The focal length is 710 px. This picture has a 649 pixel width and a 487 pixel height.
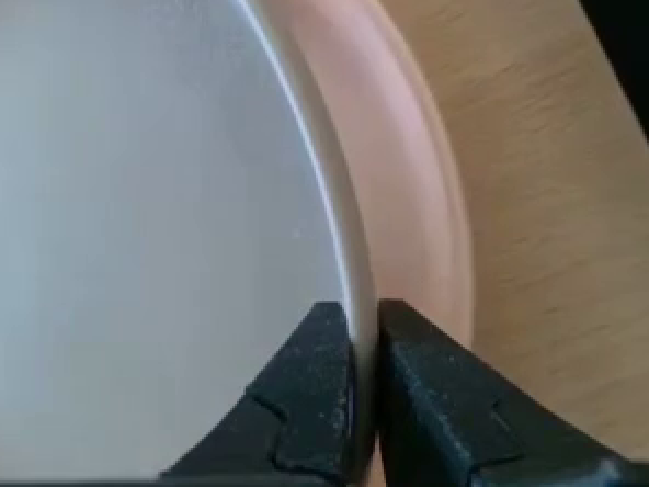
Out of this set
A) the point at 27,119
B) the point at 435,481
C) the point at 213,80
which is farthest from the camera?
the point at 27,119

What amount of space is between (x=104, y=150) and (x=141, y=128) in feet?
0.035

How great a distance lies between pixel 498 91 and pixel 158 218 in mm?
75

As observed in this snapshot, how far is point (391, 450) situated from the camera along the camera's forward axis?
8.9 centimetres

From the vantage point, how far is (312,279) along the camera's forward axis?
0.392 ft

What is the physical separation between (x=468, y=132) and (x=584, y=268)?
0.120ft

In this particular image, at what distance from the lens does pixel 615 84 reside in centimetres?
14.0

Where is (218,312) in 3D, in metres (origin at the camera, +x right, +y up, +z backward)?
(-0.020, -0.013, -0.131)

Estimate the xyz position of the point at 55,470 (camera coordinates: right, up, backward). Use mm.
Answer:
(-58, -49, -153)

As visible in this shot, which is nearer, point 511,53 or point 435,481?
point 435,481

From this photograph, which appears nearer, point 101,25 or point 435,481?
point 435,481

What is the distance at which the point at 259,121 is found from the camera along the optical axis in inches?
4.67

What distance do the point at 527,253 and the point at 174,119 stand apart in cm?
7.7

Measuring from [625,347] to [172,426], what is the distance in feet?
0.298

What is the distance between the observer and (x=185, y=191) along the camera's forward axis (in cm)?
13.0

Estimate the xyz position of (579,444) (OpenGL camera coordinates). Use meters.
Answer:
(0.023, -0.018, -0.066)

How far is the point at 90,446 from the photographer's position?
149 millimetres

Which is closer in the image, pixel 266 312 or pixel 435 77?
pixel 266 312

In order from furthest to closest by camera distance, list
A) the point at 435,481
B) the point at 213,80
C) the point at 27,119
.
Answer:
the point at 27,119 → the point at 213,80 → the point at 435,481

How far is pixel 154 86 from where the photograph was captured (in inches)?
5.04

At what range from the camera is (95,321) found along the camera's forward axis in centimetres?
14.5

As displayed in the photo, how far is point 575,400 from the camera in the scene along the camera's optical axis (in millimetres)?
148

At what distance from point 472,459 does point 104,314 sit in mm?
99
